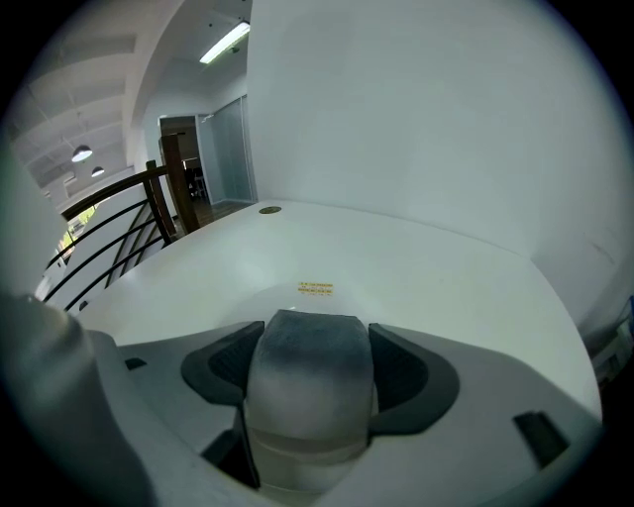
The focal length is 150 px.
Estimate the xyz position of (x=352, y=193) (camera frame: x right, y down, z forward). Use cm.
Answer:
(9.2, -14.9, 36.1)

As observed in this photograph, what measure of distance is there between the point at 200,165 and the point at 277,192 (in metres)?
5.011

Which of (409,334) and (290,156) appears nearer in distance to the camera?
(409,334)

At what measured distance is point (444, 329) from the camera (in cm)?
10.3

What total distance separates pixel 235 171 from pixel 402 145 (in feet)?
14.792

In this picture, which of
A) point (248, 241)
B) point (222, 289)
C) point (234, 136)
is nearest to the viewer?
point (222, 289)

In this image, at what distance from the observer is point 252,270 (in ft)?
0.581

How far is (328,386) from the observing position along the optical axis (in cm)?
6.9

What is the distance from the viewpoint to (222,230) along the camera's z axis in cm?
27.5

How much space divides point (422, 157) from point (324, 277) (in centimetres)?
31.8

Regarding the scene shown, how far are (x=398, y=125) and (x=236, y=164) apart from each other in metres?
4.393

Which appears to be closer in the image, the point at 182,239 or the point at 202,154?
the point at 182,239

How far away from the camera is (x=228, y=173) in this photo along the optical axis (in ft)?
12.103

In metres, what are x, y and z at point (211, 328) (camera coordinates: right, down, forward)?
(-0.099, 0.072, 0.115)

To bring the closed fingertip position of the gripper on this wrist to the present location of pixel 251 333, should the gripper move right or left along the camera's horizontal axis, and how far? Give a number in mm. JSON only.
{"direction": "left", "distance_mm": 37}

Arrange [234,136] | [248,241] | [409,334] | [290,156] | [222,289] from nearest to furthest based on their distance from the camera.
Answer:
[409,334]
[222,289]
[248,241]
[290,156]
[234,136]

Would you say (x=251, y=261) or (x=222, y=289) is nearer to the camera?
(x=222, y=289)

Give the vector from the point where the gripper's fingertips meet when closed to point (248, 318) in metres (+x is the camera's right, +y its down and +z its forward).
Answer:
(-0.055, 0.008, 0.017)

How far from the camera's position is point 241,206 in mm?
3400

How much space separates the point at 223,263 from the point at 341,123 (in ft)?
1.218

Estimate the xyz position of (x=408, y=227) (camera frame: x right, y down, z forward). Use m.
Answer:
(0.176, -0.047, 0.256)

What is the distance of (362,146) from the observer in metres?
0.286

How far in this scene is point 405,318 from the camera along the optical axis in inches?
4.66

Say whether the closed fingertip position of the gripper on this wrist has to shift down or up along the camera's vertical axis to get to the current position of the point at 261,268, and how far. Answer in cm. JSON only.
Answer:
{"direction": "up", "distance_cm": 3.2}

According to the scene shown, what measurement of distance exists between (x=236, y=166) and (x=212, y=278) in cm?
445.6

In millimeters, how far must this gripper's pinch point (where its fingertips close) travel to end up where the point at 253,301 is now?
65

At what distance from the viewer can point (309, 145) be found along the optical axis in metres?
0.336
